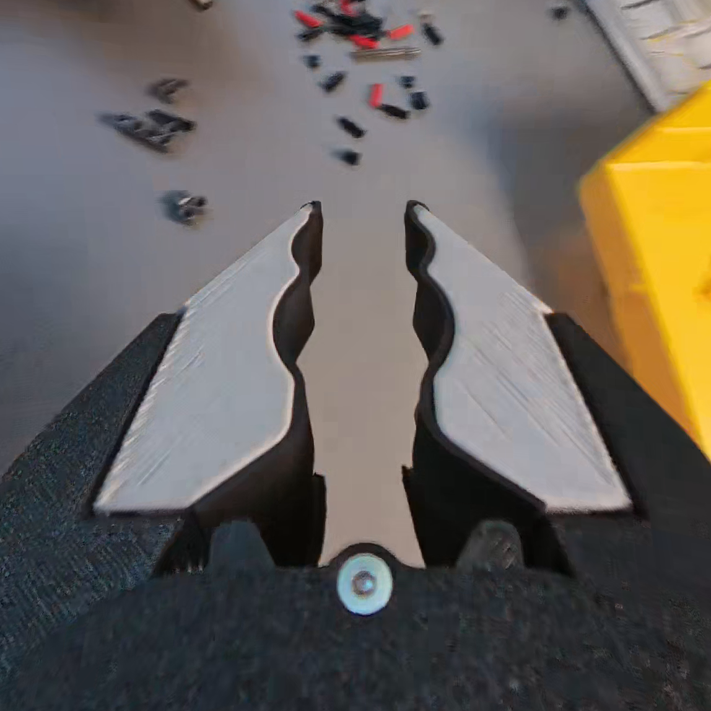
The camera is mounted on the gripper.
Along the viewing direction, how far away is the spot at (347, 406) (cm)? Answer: 24 cm
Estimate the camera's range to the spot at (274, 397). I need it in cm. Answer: 8 cm
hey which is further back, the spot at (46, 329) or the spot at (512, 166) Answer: The spot at (512, 166)
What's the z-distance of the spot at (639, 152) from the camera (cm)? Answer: 21 cm
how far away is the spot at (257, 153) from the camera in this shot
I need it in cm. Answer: 26 cm
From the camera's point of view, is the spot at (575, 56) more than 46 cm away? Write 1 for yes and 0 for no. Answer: 0
